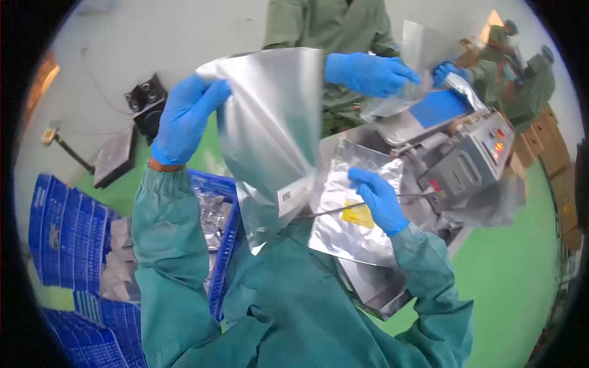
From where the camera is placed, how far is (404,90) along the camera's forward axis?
0.296m

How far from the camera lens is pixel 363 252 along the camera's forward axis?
1.438 ft

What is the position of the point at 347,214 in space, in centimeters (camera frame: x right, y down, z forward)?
(12.3, 7.4, 49.3)

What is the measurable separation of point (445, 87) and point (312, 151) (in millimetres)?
765

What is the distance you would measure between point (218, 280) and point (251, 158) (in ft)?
1.598

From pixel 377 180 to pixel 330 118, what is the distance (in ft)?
2.336

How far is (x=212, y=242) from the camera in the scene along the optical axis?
676 mm

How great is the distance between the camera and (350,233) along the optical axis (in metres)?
0.468

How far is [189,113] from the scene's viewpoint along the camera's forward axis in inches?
5.94

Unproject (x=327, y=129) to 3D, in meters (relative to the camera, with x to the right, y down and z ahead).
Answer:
(0.141, -0.323, 1.025)

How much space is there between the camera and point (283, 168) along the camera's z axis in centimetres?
26.0

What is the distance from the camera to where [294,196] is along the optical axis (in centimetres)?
30.1

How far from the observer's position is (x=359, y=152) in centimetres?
55.8

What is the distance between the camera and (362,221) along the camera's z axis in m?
0.490

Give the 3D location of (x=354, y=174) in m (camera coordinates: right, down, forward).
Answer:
(0.106, -0.025, 0.369)

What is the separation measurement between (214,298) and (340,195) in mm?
539
